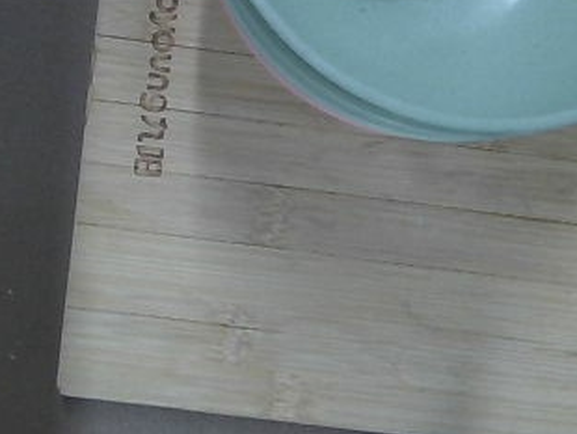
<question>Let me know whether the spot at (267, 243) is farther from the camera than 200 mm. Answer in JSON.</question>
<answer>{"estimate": true}</answer>
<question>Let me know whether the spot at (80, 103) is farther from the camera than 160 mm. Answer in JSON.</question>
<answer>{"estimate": true}</answer>
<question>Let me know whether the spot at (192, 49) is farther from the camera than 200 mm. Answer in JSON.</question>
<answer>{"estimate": true}</answer>
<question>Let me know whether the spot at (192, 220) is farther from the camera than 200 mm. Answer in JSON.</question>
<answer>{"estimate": true}</answer>
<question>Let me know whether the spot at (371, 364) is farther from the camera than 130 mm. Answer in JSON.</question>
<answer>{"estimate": true}</answer>
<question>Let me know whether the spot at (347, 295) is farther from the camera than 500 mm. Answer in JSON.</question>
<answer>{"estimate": false}</answer>
